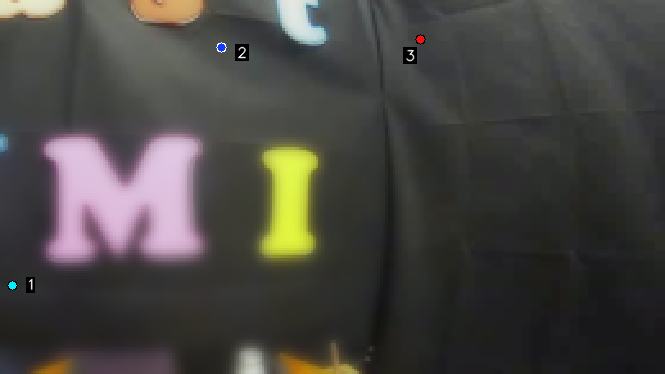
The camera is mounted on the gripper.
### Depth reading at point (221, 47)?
~98.9 cm.

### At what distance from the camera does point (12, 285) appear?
~59.8 cm.

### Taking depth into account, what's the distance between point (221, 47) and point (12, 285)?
~89.2 cm.

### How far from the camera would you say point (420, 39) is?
~123.9 cm.

